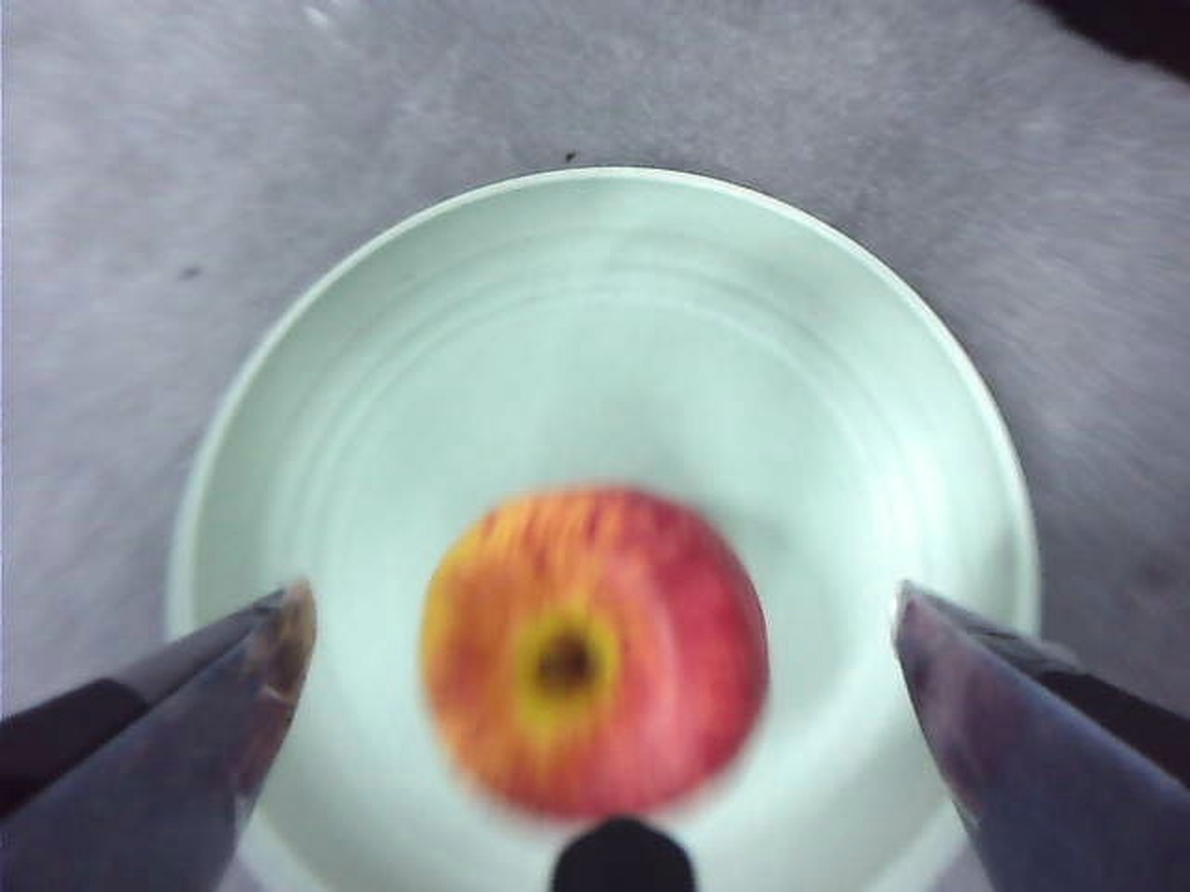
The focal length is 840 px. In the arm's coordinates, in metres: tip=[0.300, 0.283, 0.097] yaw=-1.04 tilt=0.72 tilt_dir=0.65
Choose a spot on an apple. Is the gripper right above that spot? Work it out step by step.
Apple: at (597, 655)
Where the gripper would land: (616, 616)
Error right in the picture ≈ -0.004 m
Error up in the picture ≈ -0.006 m
Picture right, in the arm's axes = (cos(yaw), sin(yaw)) = (cos(-1.04), sin(-1.04)) = (0.506, -0.862)
Picture up, in the arm's axes = (-sin(yaw), cos(yaw)) = (0.862, 0.506)
Move = error right * picture right + error up * picture up = -0.004 * (0.506, -0.862) + (-0.006) * (0.862, 0.506) = (-0.007, 0.000) m
New position = tip + move = (0.300, 0.283) + (-0.007, 0.000) = (0.293, 0.283) m
Length of the move = sqrt((-0.007)^2 + 0.000^2) = 0.007 m
Lined up (within 0.02 m)? 0.007 < 0.02, so yes
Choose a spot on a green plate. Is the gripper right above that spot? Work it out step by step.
Green plate: at (666, 333)
Where the gripper would land: (616, 616)
Error right in the picture ≈ 0.008 m
Error up in the picture ≈ 0.085 m
Picture right, in the arm's axes = (cos(yaw), sin(yaw)) = (cos(-1.04), sin(-1.04)) = (0.506, -0.862)
Picture up, in the arm's axes = (-sin(yaw), cos(yaw)) = (0.862, 0.506)
Move = error right * picture right + error up * picture up = 0.008 * (0.506, -0.862) + 0.085 * (0.862, 0.506) = (0.077, 0.036) m
New position = tip + move = (0.300, 0.283) + (0.077, 0.036) = (0.377, 0.319) m
Length of the move = sqrt(0.077^2 + 0.036^2) = 0.085 m
Lined up (within 0.02 m)? 0.085 >= 0.02, so no
